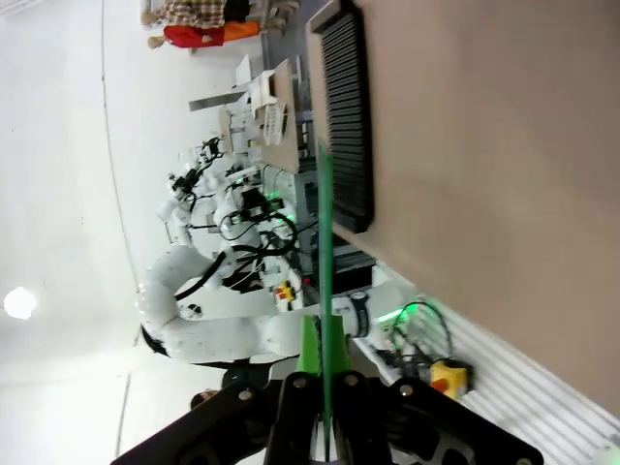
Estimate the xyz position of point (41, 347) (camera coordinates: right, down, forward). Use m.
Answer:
(-4.138, 1.636, 4.012)

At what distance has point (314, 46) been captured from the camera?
0.830 m

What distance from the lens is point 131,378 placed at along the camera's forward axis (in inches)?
140.68

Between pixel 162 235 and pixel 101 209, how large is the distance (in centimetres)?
105.1

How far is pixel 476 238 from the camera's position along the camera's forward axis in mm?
442

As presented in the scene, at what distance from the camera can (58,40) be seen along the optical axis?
133.16 inches

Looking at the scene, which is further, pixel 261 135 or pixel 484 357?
pixel 261 135

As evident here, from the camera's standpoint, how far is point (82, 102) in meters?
3.899

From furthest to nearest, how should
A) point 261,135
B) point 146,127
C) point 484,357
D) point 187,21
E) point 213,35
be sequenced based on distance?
point 146,127, point 213,35, point 187,21, point 261,135, point 484,357

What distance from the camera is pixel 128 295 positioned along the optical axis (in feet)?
16.686

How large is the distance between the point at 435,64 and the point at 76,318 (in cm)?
615.0

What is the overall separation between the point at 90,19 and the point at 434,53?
531.3cm

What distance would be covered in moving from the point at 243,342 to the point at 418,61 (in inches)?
28.50

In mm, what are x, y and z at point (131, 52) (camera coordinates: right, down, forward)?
(-2540, -2645, 3956)

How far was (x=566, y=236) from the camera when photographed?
11.76 inches

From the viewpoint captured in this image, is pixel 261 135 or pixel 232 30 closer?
pixel 261 135

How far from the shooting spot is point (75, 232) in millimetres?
4445
